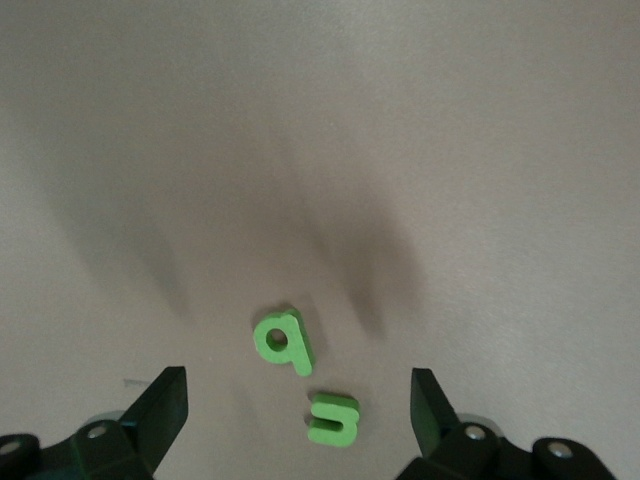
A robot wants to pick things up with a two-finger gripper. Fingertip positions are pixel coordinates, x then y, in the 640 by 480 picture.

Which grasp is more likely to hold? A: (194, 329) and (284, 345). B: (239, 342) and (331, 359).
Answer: B

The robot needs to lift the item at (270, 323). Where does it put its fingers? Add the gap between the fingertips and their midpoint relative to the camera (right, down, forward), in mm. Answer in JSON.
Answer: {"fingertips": [[241, 351], [330, 331]], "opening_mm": 46, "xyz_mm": [-19, 47, 188]}

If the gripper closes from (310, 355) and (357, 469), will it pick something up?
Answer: No

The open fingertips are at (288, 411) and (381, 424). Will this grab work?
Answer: Yes

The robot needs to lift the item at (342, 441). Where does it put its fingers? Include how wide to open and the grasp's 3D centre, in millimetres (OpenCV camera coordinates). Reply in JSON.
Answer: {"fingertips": [[289, 412], [380, 423]], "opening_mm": 46, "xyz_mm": [6, 87, 193]}

